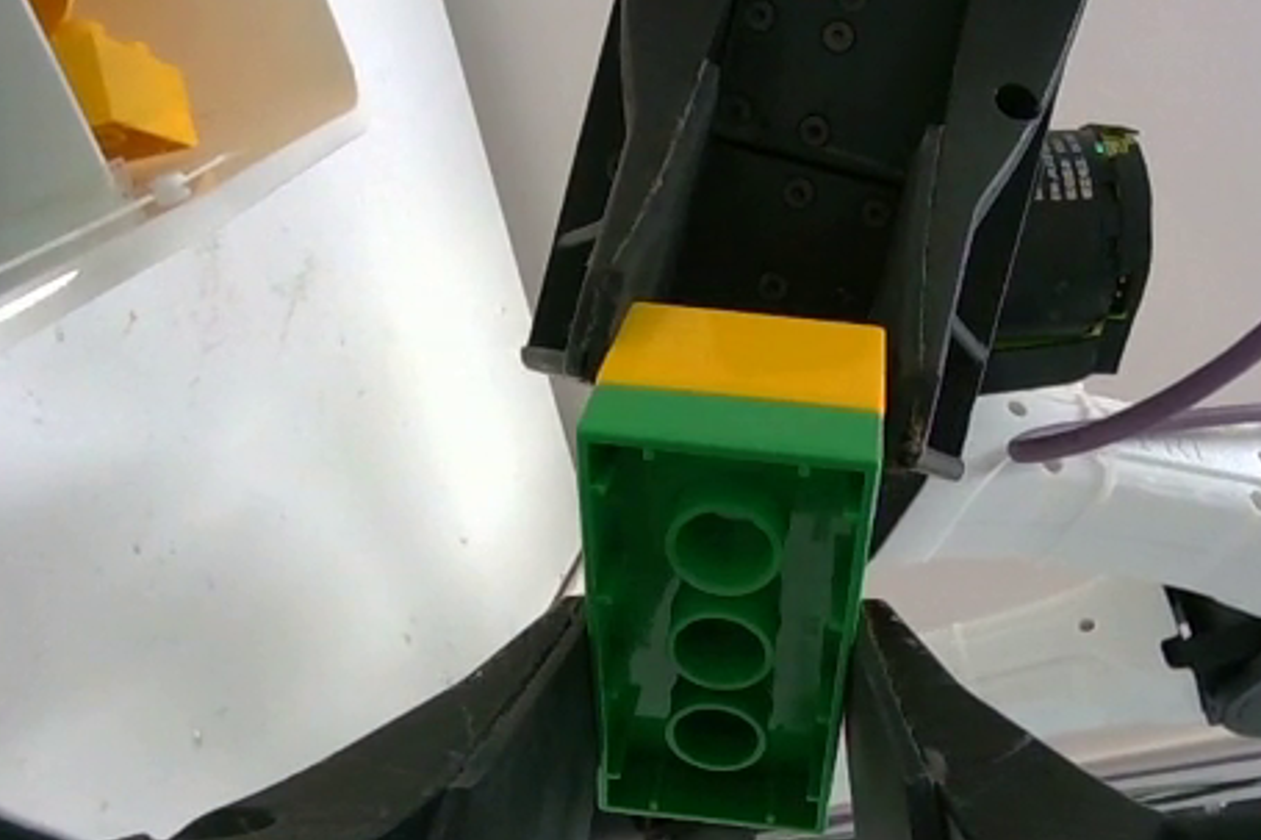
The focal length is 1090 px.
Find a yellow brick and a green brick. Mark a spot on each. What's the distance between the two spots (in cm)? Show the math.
Yellow brick: at (674, 347), depth: about 12.6 cm
Green brick: at (730, 505), depth: about 11.6 cm
Offset in the image plane: about 1.9 cm
Depth offset = 12.6 - 11.6 = 1.0 cm
Distance = sqrt(offset in the image plane^2 + depth offset^2) = sqrt(1.9^2 + 1.0^2) = 2.1 cm
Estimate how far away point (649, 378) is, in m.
0.12
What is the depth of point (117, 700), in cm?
29.4
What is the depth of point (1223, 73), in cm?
71.8
